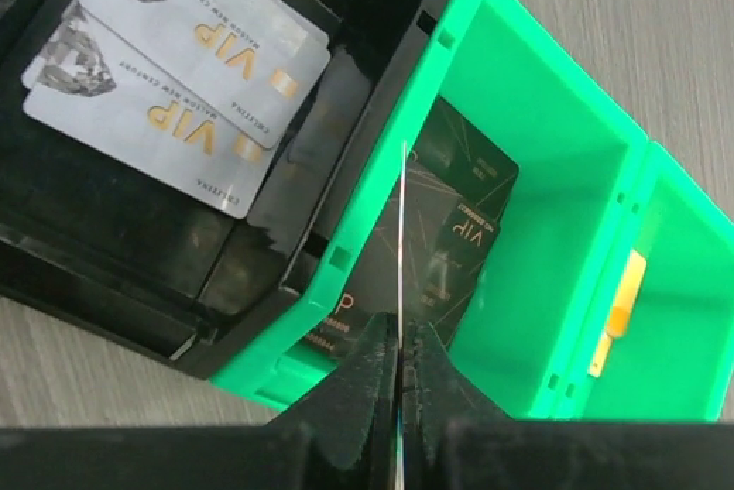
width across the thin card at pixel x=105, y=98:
4 centimetres.
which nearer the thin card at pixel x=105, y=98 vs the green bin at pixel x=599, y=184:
The thin card.
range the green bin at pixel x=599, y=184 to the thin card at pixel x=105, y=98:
21 centimetres.
